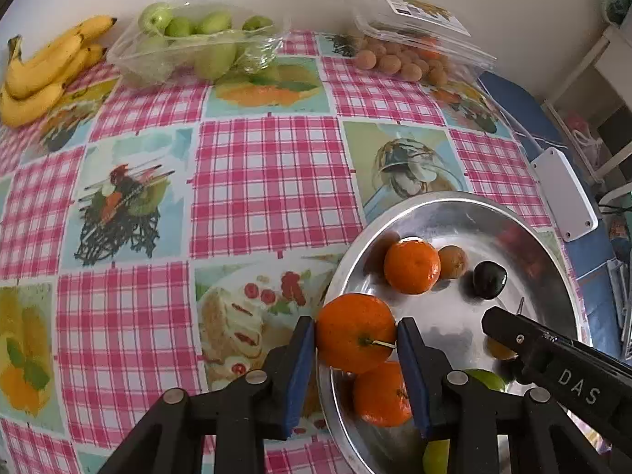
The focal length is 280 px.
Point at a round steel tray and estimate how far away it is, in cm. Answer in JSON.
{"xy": [385, 457], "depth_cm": 13.6}
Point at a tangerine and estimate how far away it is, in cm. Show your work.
Location: (349, 323)
Edges: (355, 292), (355, 373)
Span in pixels = 373 - 292 = 81 px
Actual span ≈ 3.5 cm
Depth = focal length · actual span / span in pixels = 280 · 3.5 / 81 = 12.1 cm
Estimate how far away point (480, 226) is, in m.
0.217
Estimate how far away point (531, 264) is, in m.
0.220
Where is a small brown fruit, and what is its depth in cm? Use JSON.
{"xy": [390, 64], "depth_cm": 28.3}
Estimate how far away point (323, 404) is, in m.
0.125
